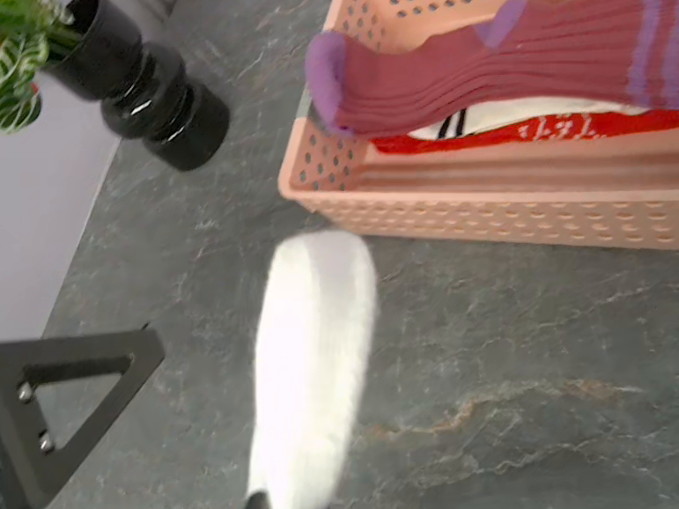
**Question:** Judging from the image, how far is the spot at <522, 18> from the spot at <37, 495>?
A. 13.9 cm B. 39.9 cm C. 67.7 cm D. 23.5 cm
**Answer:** B

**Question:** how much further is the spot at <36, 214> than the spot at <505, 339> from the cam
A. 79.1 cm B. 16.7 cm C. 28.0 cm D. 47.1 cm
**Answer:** C

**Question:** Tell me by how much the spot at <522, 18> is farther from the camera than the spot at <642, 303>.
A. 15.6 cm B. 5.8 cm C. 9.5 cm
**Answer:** B

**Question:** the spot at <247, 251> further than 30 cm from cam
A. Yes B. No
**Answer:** A

